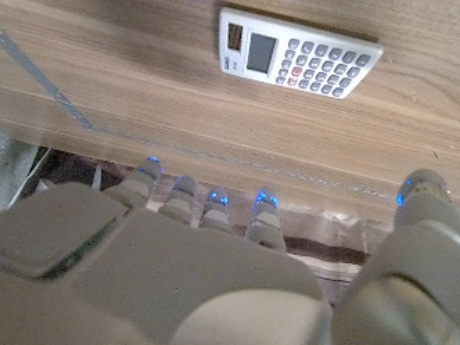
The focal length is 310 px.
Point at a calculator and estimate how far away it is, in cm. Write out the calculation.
Location: (287, 54)
Endpoints: (220, 38), (367, 72)
Span in the image = √((367 − 220)² + (72 − 38)²) = 151 px
Real span ≈ 8.1 cm
Depth = focal length × real span / span in the image = 310 × 8.1 / 151 = 16.6 cm
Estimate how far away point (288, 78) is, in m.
0.190
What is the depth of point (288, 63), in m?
0.173
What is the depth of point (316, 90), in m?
0.195
